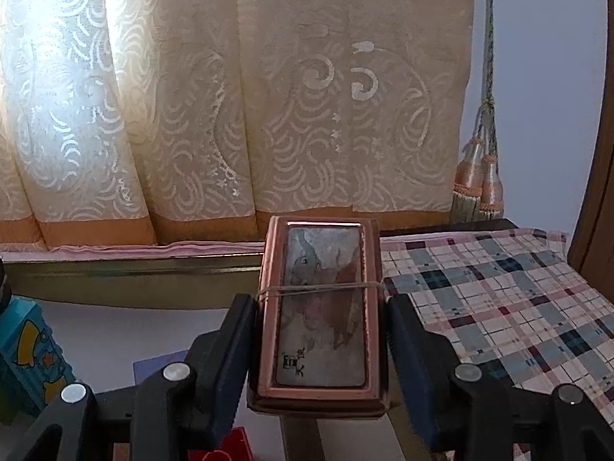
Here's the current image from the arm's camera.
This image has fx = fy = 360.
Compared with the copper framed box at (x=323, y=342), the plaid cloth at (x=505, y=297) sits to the right in the photo.
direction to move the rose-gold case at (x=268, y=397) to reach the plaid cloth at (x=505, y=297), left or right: right
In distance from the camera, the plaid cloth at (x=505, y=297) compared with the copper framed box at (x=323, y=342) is farther.
